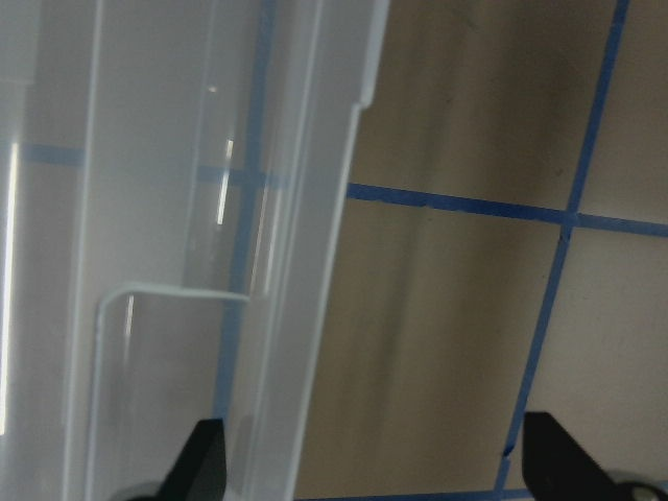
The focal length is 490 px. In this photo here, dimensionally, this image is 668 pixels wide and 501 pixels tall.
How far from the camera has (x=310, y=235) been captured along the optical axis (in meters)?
0.32

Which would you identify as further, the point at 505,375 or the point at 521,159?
the point at 505,375

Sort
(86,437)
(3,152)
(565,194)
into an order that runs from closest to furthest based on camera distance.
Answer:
(3,152) → (86,437) → (565,194)

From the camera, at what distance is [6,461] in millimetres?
303

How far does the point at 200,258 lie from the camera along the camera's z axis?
304 mm

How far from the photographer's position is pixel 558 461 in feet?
0.40

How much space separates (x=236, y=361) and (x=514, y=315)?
8.22 inches

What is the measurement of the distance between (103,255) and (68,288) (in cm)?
2.9

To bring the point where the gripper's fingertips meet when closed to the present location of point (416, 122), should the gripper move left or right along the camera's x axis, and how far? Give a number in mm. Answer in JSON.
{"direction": "right", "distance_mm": 41}

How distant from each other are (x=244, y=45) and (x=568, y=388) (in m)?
0.36

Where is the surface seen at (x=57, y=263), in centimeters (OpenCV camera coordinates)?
(-16.4, 0.8, 28.5)

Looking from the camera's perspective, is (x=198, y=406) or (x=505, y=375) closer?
(x=198, y=406)

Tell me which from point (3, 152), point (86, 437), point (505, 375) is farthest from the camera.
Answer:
point (505, 375)

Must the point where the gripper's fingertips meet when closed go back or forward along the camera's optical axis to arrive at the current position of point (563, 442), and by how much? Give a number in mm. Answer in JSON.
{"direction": "back", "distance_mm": 36}

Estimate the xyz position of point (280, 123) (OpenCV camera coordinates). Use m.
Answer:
(-0.034, -0.077, 0.296)

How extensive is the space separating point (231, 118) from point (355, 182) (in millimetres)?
87

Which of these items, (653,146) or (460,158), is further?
(653,146)

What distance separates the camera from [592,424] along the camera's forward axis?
1.367 ft

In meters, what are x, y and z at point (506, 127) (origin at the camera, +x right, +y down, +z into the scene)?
(0.116, -0.084, 0.331)

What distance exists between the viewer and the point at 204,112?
11.20 inches

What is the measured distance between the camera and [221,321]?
317mm

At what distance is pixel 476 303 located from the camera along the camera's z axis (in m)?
0.36

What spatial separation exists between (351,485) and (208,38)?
12.92 inches

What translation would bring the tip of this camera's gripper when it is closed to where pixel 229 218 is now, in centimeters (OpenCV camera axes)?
(-7.8, -7.7, 14.2)

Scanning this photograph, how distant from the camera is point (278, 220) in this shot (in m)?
0.31

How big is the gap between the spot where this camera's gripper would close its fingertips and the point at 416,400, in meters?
0.22

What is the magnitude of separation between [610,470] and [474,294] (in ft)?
0.77
